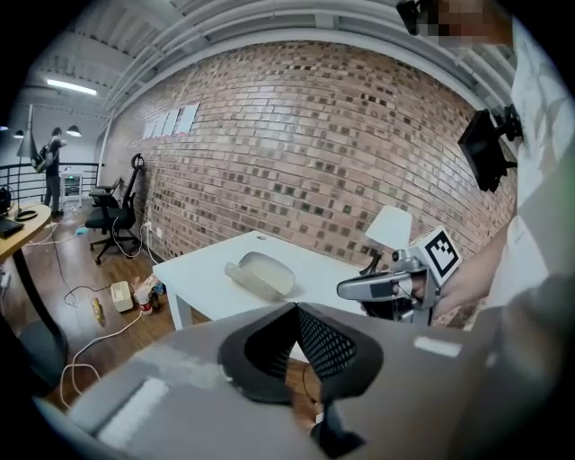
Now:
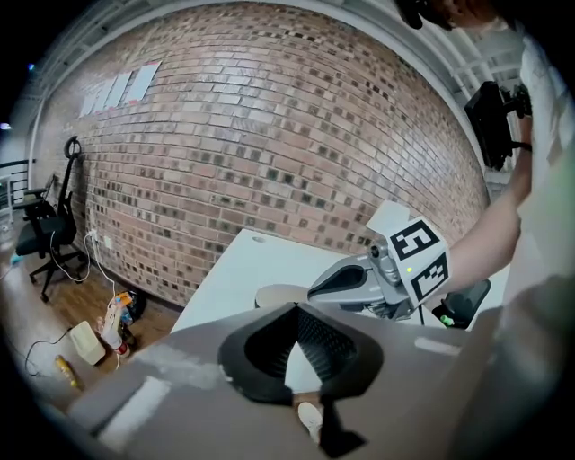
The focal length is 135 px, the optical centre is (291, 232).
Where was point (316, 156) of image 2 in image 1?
[314, 170]
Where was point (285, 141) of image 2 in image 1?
[287, 161]
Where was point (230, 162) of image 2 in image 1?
[248, 179]
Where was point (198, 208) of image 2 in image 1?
[225, 213]
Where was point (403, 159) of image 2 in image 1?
[411, 163]
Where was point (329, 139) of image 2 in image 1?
[325, 154]
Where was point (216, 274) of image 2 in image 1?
[213, 248]
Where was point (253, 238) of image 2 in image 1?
[258, 237]
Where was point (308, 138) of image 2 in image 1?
[306, 156]
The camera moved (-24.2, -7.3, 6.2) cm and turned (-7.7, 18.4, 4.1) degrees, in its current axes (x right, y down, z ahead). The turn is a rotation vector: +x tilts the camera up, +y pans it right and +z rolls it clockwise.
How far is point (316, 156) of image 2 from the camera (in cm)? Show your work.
In image 1: (314, 170)
Lens distortion: too large to triangulate
Estimated depth ≈ 58.7 cm
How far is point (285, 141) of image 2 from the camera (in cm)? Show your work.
In image 1: (287, 161)
Lens distortion: too large to triangulate
Estimated depth ≈ 54.9 cm
